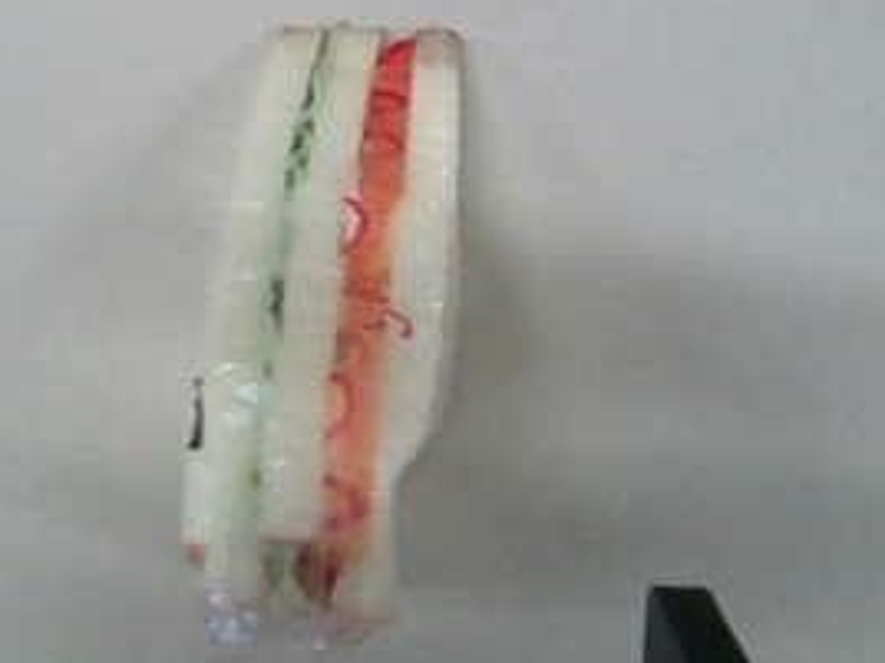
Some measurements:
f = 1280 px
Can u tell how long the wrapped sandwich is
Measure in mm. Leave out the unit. 144
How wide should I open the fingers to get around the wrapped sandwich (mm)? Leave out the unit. 53
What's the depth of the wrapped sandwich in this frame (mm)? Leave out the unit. 282
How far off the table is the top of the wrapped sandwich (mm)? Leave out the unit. 60
